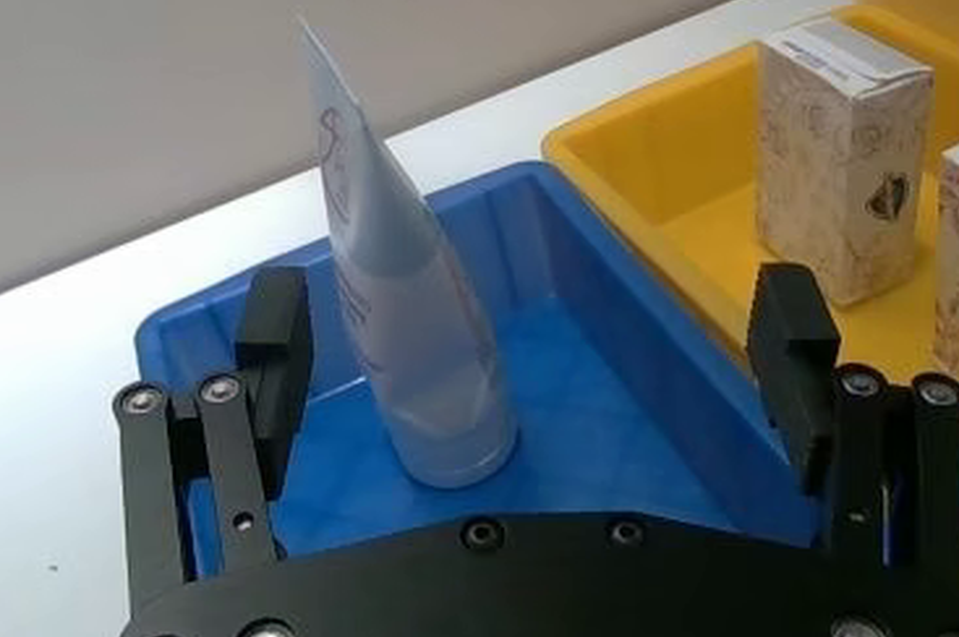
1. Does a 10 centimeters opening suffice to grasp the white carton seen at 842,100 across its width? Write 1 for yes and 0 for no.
1
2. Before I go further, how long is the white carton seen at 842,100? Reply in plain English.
11 centimeters end to end.
